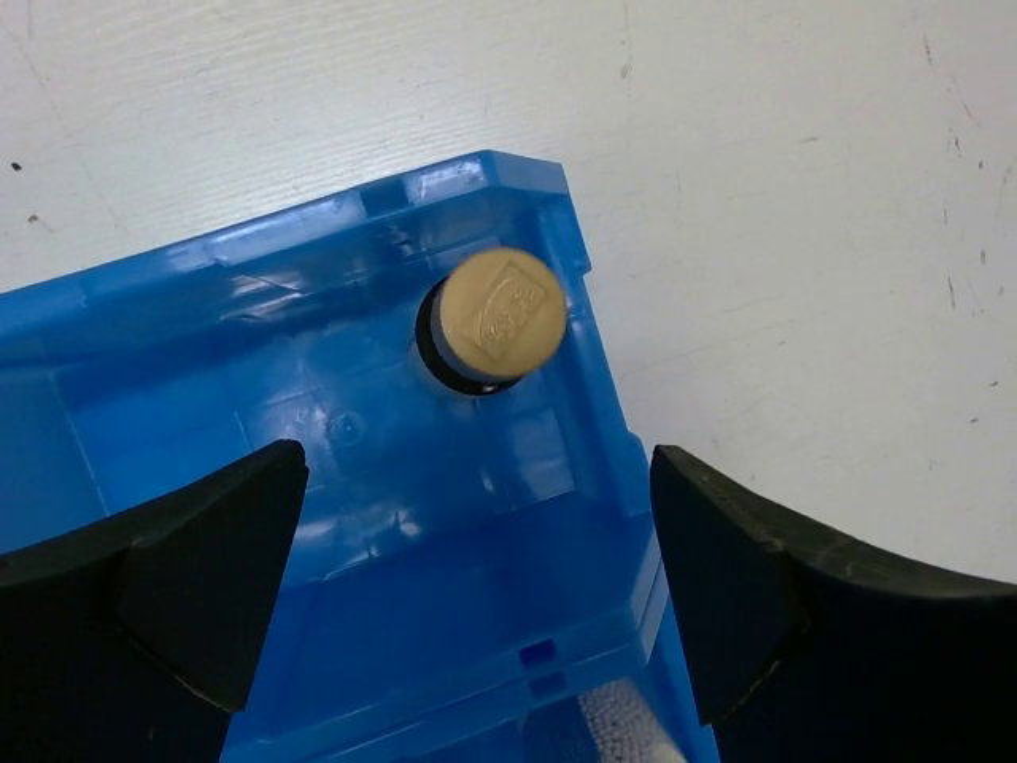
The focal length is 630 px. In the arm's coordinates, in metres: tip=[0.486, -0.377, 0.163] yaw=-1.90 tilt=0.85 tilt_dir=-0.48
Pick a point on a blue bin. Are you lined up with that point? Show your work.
Blue bin: pixel (239, 278)
Spot straight below the gripper: (436, 410)
Error right in the picture: about -0.064 m
Error up in the picture: about 0.048 m
Picture right, in the arm's axes = (cos(yaw), sin(yaw)) = (cos(-1.90), sin(-1.90)) = (-0.323, -0.946)
Picture up, in the arm's axes = (-sin(yaw), cos(yaw)) = (0.946, -0.323)
Move = error right * picture right + error up * picture up = -0.064 * (-0.323, -0.946) + 0.048 * (0.946, -0.323) = (0.066, 0.045) m
New position = tip + move = (0.486, -0.377) + (0.066, 0.045) = (0.552, -0.332) m
Distance to move = sqrt(0.066^2 + 0.045^2) = 0.080 m
Lined up (within 0.02 m)? 0.080 >= 0.02, so no
